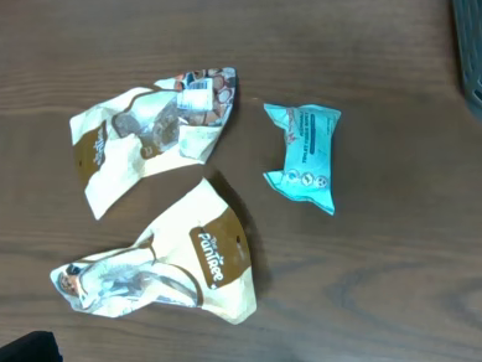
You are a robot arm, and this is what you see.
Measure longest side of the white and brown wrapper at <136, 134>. close to 21.2 cm
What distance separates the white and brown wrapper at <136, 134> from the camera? 46.9 cm, roughly.
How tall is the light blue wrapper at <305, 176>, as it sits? Its top is 4.7 cm up.
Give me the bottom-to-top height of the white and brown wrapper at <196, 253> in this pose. It's 3.9 cm tall.
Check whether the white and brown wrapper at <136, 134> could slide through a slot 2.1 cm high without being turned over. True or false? false
